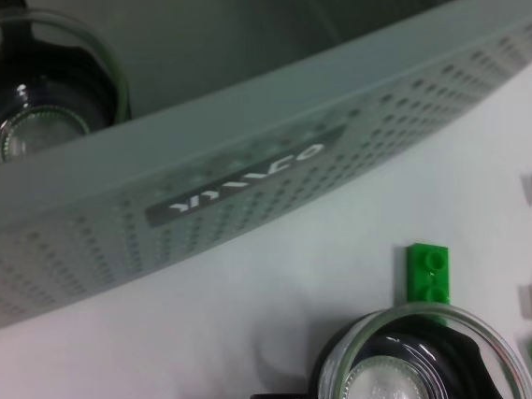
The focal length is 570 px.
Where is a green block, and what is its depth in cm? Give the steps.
Pixel: (427, 272)
Edge pixels: (407, 273), (448, 273)
Apparent span = 448 - 407 = 41 px
Actual span ≈ 1.8 cm
Distance from the camera = focal length · actual span / apparent span = 570 · 1.8 / 41 = 25.0 cm
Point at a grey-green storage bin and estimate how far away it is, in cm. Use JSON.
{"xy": [284, 71], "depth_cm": 10.9}
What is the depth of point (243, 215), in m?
0.204
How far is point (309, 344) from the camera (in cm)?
25.2
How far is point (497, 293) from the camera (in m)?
0.271
